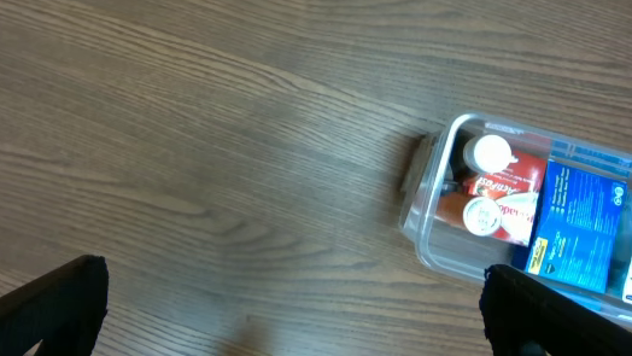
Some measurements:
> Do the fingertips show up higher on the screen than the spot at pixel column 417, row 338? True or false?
true
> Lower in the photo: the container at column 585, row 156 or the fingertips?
the fingertips
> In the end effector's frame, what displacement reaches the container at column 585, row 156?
right: 253 millimetres, down: 88 millimetres, forward: 225 millimetres
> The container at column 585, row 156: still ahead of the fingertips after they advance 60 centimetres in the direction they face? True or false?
false
